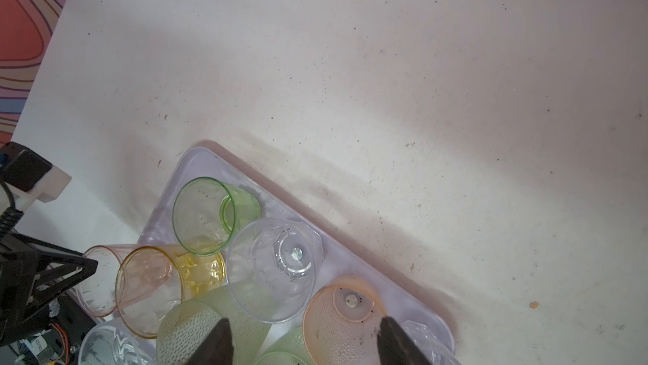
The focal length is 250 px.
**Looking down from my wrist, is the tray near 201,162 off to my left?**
Yes

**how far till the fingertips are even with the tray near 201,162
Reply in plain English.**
The forward offset of the tray near 201,162 from the gripper's fingertips along the gripper's pointing direction is 10.4 in.

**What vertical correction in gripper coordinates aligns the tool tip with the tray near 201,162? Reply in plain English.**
The gripper's vertical error to the tray near 201,162, expressed in its own frame, is 1.5 in down.

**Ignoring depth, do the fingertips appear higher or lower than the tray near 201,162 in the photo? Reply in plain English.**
The fingertips are lower in the photo.

